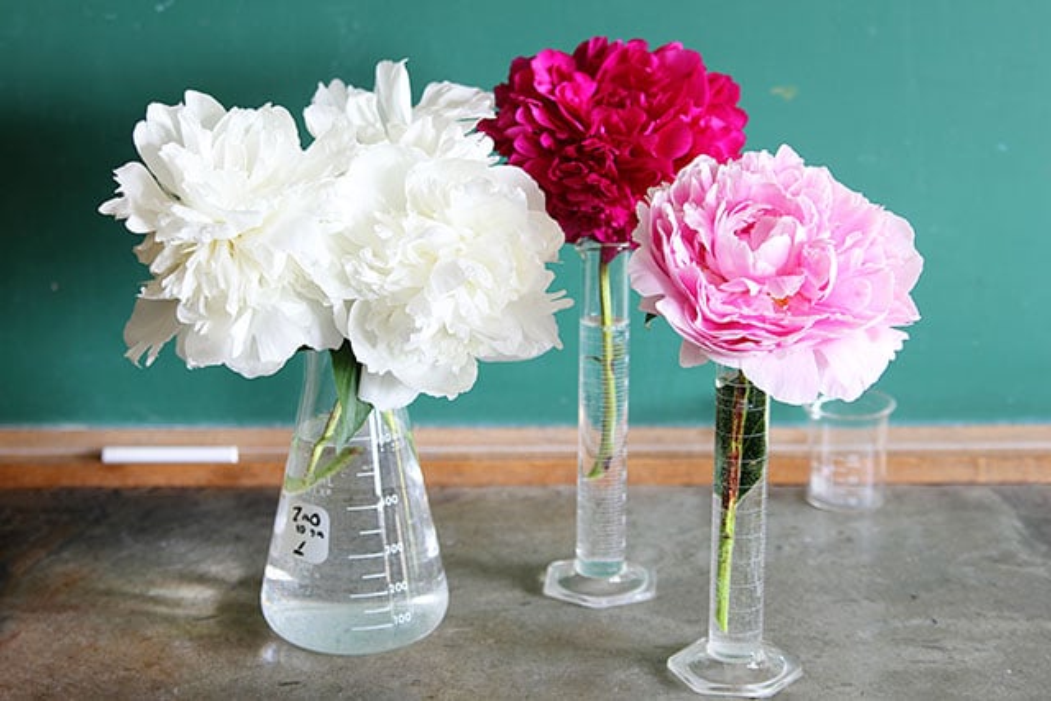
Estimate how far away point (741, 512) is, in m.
0.958
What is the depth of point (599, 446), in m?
1.105
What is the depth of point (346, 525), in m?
1.027
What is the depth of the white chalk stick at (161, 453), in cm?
136.0
